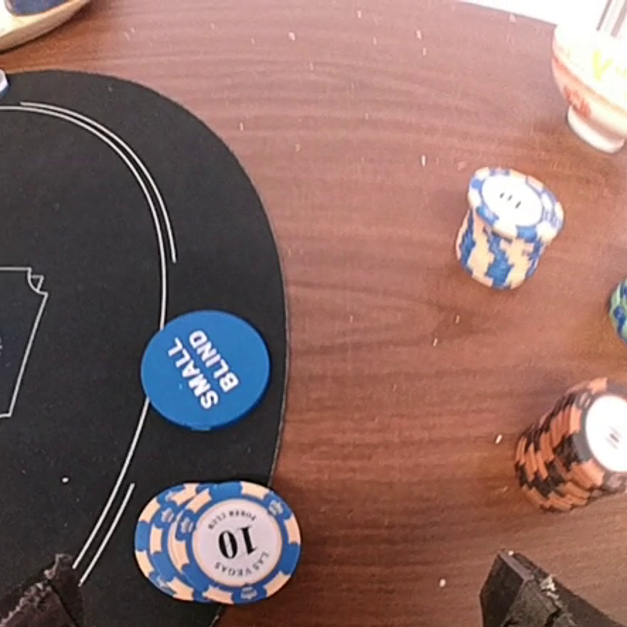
Question: Which side of the fingers is the round blue button disc on, and how far over in centimetres? Number only. Positive means right.
Answer: -3.0

Question: How far forward, along the gripper's axis, is the round blue button disc from the tips of the jaws in centimetres? Number only.
Answer: 9.7

Question: In the wrist cam, what up/down offset separates the end effector's pointing axis from the round blue button disc in centimetres? Number only. Count down as positive.
Answer: -0.6

